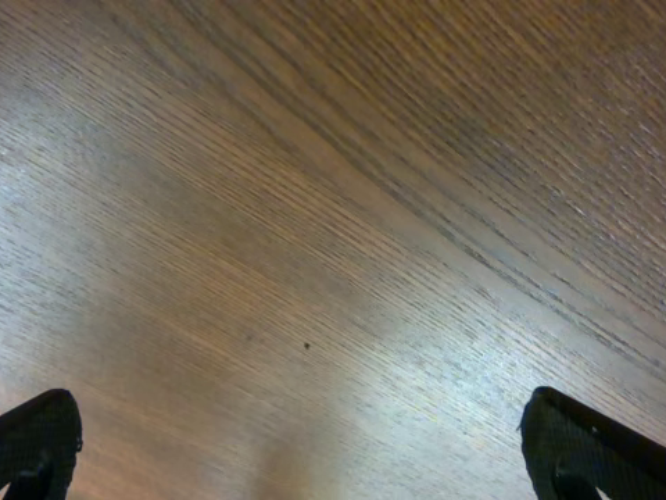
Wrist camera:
[INFO] sensor-to-spot at [179, 325] distance: 202 mm.
[INFO] camera proximity the spot at [355, 57] vs the spot at [0, 385]: The spot at [355, 57].
[INFO] the spot at [32, 214] to the spot at [515, 156] depth separation: 32 mm.
[INFO] the spot at [540, 353] distance from viewpoint: 188 mm.
[INFO] depth of the spot at [650, 390]: 192 mm.
